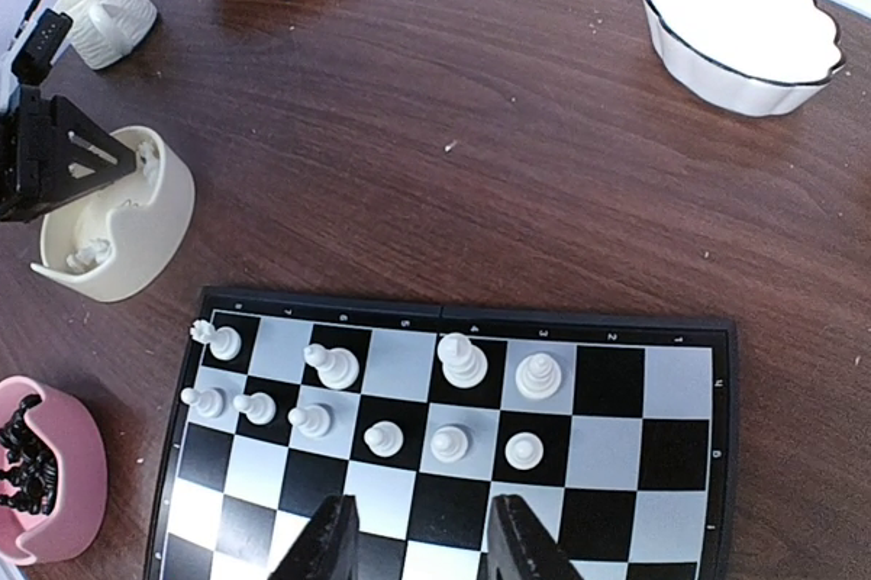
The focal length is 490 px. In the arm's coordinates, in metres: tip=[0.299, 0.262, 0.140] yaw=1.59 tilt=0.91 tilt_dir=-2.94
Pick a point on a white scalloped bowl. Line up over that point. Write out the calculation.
White scalloped bowl: pixel (744, 36)
Spot straight below the gripper: (483, 503)
Offset right in the image ≈ 0.212 m
Offset up in the image ≈ 0.262 m
Image right, in the arm's axes = (cos(yaw), sin(yaw)) = (cos(1.59), sin(1.59)) = (-0.019, 1.000)
Image up, in the arm's axes = (-sin(yaw), cos(yaw)) = (-1.000, -0.019)
Move = offset right * image right + offset up * image up = 0.212 * (-0.019, 1.000) + 0.262 * (-1.000, -0.019) = (-0.266, 0.207) m
New position = tip + move = (0.299, 0.262) + (-0.266, 0.207) = (0.033, 0.469) m
Length of the move = sqrt((-0.266)^2 + 0.207^2) = 0.337 m
Lined up to begin with (within 0.02 m)? 0.337 >= 0.02, so no
